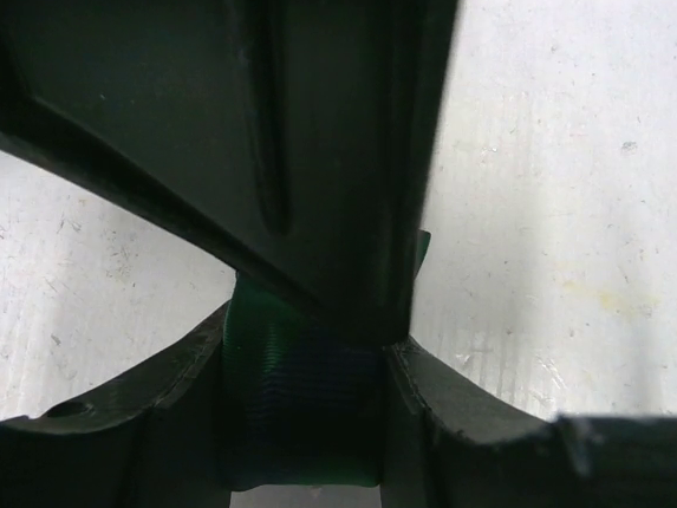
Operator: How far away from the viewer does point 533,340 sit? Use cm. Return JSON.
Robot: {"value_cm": 15.5}
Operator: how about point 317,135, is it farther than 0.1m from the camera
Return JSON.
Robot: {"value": false}
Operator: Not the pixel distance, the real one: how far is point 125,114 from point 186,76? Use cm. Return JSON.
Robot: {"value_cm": 1.1}
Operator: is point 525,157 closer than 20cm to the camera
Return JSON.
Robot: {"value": true}
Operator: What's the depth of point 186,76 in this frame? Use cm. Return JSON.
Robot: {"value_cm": 6.7}
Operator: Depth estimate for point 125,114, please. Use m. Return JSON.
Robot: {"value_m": 0.070}
